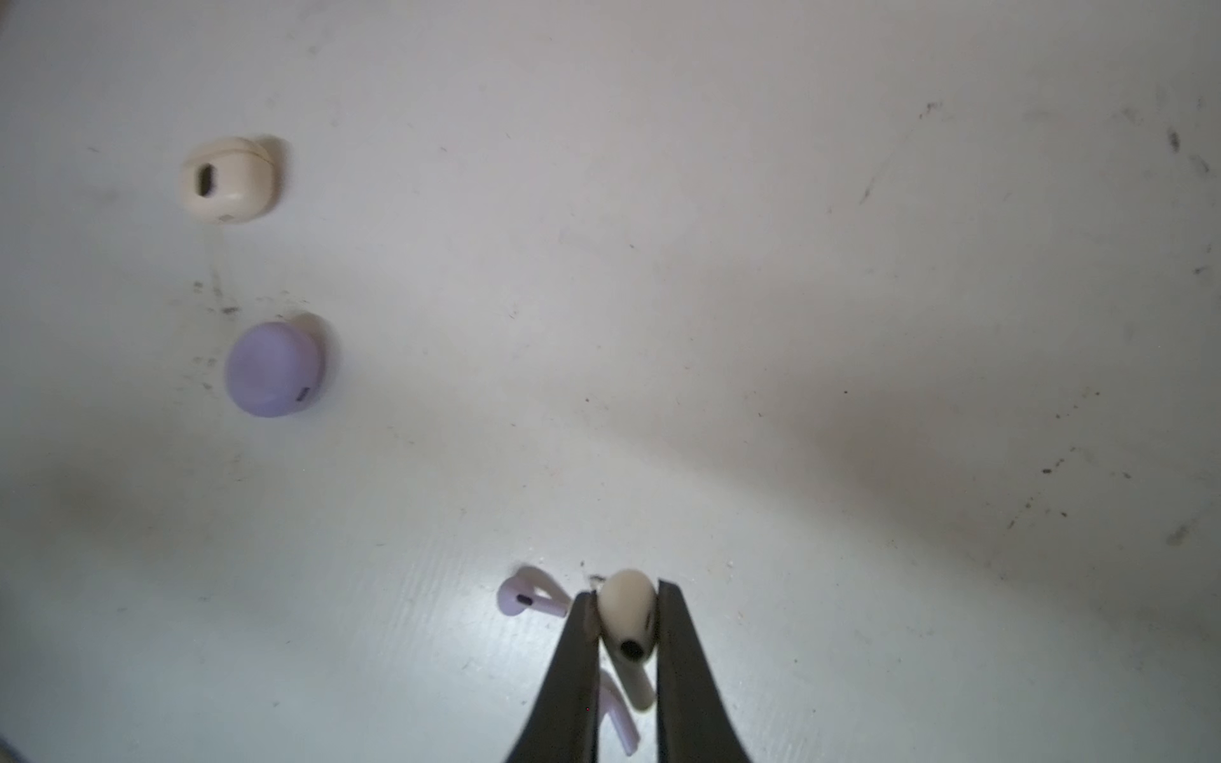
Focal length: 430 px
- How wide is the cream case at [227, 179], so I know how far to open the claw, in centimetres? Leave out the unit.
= 6.0
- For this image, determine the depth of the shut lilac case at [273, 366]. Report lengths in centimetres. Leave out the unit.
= 23.9
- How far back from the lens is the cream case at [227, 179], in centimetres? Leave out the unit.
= 25.9
